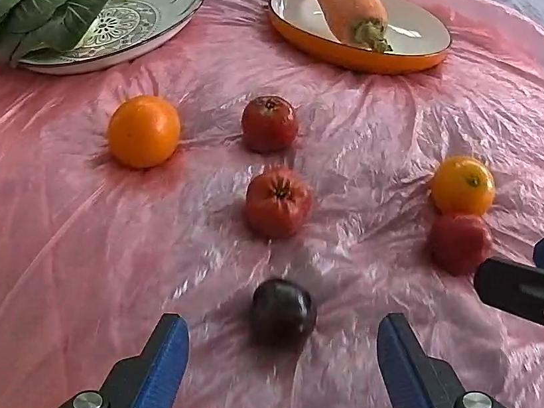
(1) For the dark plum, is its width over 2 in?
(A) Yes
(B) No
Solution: (B) No
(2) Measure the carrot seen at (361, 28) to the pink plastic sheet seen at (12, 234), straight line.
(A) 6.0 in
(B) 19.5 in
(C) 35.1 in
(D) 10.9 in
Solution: (D) 10.9 in
